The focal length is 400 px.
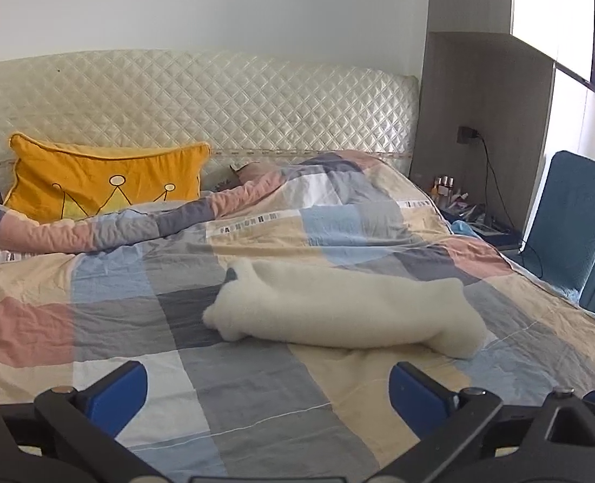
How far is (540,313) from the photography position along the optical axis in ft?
2.64

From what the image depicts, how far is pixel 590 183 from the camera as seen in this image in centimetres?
138.1

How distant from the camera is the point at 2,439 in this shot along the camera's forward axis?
0.192 ft

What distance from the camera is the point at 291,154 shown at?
155.6cm

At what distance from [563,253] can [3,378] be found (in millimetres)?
1913

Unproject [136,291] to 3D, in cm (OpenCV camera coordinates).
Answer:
(-32.2, 9.7, 76.9)

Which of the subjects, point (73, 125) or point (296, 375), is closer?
point (296, 375)

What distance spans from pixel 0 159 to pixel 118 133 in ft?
1.45

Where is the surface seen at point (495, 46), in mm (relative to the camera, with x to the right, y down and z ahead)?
(906, -900, 1542)

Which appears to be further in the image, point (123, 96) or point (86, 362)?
point (123, 96)

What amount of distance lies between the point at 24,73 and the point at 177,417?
4.201 feet

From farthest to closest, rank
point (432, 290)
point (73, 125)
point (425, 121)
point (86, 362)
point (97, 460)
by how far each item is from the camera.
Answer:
1. point (425, 121)
2. point (73, 125)
3. point (432, 290)
4. point (86, 362)
5. point (97, 460)

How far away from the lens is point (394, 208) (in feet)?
4.01

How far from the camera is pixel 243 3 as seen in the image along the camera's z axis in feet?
4.54

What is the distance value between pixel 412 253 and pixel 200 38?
3.555 ft

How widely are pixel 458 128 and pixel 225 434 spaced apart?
6.303 feet

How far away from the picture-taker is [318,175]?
128.3 centimetres

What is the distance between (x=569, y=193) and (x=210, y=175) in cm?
149.6

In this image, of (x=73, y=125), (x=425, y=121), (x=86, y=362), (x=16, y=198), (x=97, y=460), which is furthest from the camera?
(x=425, y=121)

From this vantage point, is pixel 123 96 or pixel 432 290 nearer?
pixel 432 290

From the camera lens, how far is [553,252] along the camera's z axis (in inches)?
61.12

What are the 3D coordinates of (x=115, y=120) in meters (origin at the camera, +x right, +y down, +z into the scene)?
(-0.611, -0.422, 1.250)

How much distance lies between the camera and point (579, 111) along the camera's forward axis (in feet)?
5.38
